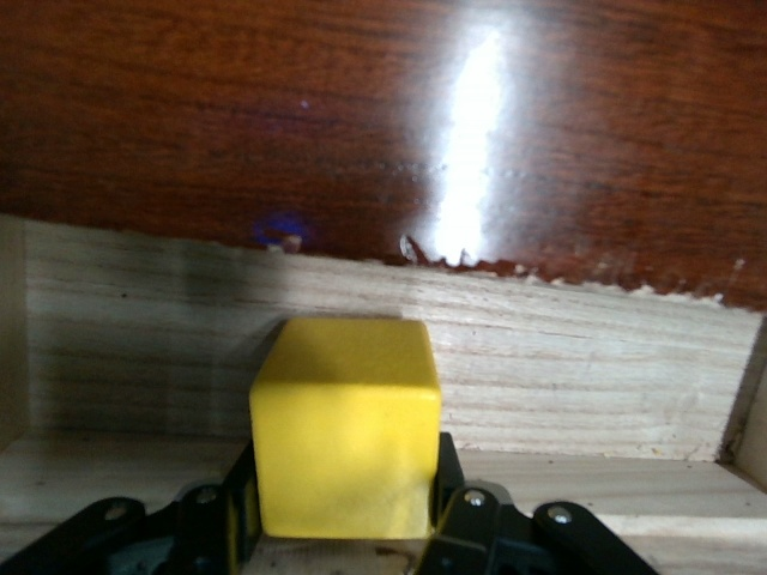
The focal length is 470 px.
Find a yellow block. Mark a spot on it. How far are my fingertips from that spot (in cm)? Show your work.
Where the fingertips would meet: at (355, 458), depth ≈ 16.4 cm
Yellow block: at (348, 400), depth ≈ 12.1 cm
Ahead = object depth - fingertip depth = 12.1 - 16.4 = -4.3 cm
Right of the fingertips ≈ 0.1 cm
Down from the fingertips ≈ -3.1 cm
Straight-line distance = √(ahead² + right² + down²) = √((-4.3)² + 0.1² + (-3.1)²) = 5.3 cm
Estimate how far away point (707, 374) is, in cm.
20.3
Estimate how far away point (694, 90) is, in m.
0.087
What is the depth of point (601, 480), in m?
0.190
